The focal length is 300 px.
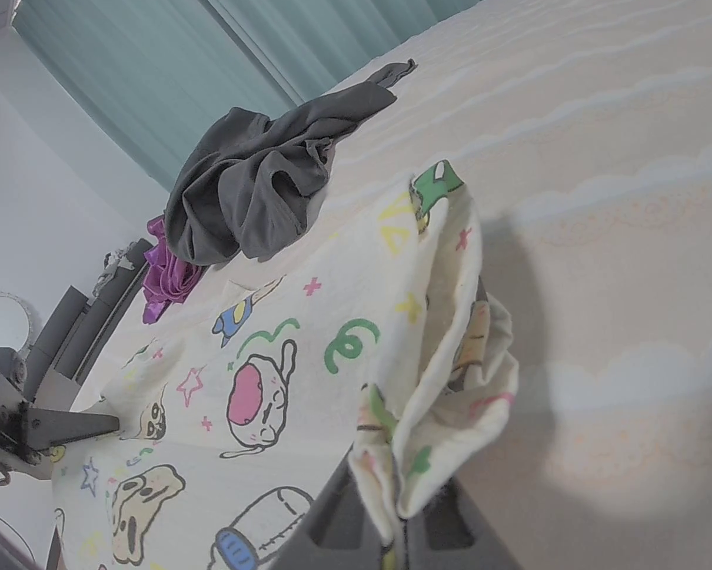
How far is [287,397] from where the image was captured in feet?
0.346

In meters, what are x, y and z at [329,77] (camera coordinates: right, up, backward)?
(-0.151, 1.043, -1.356)

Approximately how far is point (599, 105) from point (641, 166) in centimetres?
6.3

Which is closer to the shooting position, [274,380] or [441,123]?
[274,380]

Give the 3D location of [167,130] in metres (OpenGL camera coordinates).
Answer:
(-1.363, 1.073, -1.844)

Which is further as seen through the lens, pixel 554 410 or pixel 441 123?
pixel 441 123

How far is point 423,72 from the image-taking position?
376 mm

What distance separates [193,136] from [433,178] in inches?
91.20

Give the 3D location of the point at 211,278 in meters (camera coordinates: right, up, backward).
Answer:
(-0.183, 0.008, -0.369)

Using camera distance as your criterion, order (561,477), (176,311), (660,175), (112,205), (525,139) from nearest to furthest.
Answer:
(561,477)
(660,175)
(525,139)
(176,311)
(112,205)

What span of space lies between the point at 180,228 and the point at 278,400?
1.109ft

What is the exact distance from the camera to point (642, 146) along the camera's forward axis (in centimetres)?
9.0

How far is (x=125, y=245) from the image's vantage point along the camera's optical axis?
7.434ft

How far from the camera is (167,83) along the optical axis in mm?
1542

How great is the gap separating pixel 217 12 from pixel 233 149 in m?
1.551

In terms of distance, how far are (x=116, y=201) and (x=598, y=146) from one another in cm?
280.7

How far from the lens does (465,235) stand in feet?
0.262

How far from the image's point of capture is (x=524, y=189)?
12.4 centimetres

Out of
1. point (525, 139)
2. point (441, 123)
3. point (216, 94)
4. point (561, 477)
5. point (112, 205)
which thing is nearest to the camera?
point (561, 477)

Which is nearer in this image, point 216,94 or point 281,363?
point 281,363

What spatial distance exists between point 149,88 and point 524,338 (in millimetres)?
2443

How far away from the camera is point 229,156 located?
0.351m

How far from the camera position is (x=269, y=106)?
5.133ft
